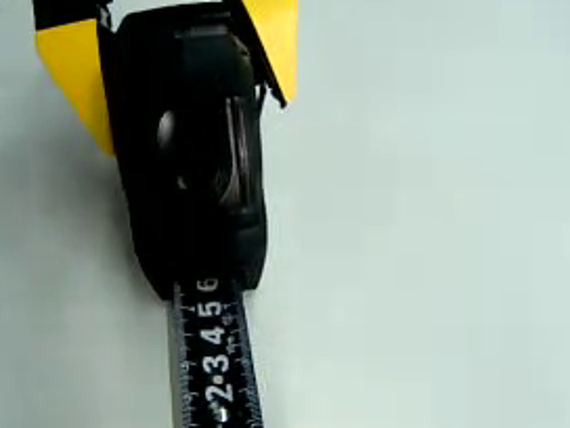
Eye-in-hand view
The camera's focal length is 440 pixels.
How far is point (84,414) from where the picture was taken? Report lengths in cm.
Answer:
around 12.5 cm
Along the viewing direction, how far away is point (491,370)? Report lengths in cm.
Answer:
around 14.3 cm
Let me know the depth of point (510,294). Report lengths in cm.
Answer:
around 16.4 cm
